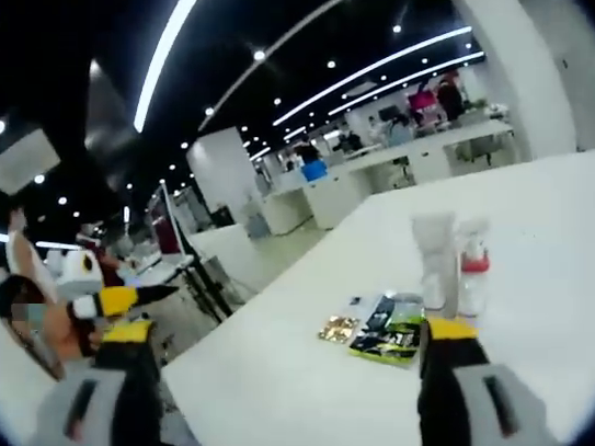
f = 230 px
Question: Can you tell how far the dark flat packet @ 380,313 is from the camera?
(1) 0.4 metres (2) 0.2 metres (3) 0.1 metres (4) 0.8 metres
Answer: 1

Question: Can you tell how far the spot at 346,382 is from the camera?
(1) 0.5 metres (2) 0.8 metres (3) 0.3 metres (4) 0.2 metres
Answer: 3

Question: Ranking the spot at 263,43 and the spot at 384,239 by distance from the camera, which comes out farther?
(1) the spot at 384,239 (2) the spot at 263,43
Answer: 2

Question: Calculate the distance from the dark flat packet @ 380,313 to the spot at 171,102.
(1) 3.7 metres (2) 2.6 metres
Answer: 1

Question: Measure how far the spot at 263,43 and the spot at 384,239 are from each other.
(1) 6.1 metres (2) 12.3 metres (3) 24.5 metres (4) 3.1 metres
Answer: 4

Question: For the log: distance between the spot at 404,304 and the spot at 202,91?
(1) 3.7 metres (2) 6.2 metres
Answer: 1

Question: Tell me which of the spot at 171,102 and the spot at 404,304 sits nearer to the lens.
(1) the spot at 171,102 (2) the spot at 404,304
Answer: 2

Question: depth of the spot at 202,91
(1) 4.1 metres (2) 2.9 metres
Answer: 2

